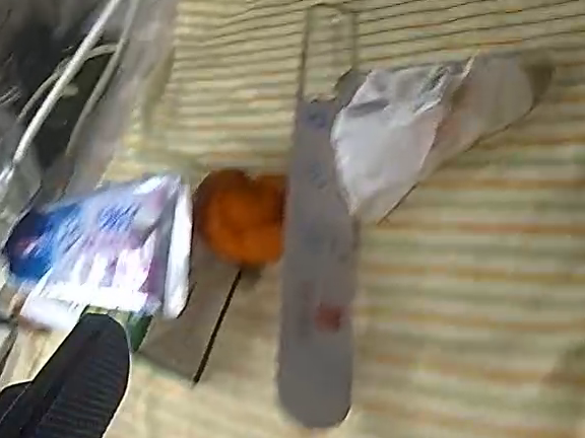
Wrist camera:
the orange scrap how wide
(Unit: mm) 38 mm.
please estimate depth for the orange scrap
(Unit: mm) 255 mm.
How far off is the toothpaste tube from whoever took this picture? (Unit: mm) 264 mm.
